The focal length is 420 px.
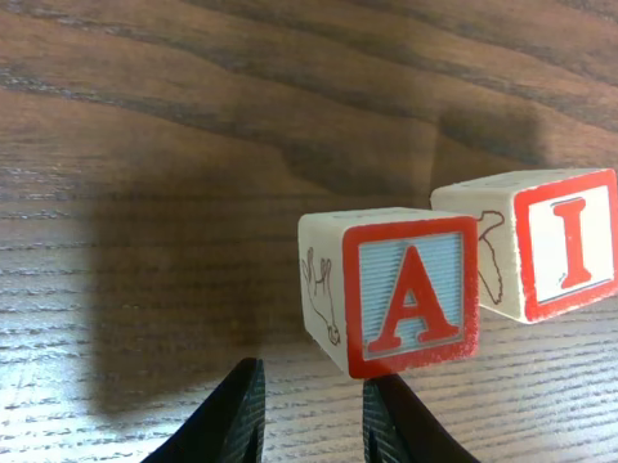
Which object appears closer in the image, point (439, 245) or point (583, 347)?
point (439, 245)

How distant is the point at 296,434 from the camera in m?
0.109

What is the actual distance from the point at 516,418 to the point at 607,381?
0.127ft

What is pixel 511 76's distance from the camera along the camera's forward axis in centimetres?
11.8

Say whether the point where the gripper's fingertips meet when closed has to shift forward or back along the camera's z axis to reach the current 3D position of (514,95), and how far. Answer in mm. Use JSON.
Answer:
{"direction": "forward", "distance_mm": 23}

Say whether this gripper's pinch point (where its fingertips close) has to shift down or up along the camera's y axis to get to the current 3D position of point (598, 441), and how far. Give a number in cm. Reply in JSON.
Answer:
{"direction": "down", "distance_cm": 4.0}

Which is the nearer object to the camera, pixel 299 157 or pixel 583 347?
pixel 299 157

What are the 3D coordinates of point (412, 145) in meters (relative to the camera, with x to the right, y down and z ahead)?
(0.027, -0.023, 0.111)

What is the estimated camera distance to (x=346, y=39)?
102 mm

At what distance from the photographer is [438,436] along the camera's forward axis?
0.198 feet

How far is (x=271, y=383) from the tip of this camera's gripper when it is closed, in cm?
1.5

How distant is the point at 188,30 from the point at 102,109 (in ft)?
0.084

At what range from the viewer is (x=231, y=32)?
3.70 inches

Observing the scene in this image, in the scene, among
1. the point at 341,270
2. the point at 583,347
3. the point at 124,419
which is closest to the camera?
the point at 341,270

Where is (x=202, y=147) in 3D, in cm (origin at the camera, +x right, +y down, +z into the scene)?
(-2.4, -1.9, 9.5)

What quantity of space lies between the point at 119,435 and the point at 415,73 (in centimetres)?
11.4

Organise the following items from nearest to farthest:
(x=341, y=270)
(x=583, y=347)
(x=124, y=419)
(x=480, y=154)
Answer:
(x=341, y=270) < (x=124, y=419) < (x=480, y=154) < (x=583, y=347)

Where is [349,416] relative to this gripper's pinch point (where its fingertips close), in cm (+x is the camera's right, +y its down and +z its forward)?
(1.2, 1.7, 1.8)

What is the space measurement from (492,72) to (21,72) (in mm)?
114

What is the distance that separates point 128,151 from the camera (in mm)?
90

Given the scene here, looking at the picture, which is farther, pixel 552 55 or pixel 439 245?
pixel 552 55

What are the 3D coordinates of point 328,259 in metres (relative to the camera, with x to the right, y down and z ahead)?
(0.004, 0.005, 0.080)

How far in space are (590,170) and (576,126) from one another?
0.137 ft

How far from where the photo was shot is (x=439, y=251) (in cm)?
7.8

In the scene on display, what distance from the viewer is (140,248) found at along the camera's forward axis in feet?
0.305

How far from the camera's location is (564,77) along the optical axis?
0.404 feet

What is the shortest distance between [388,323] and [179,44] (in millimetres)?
73
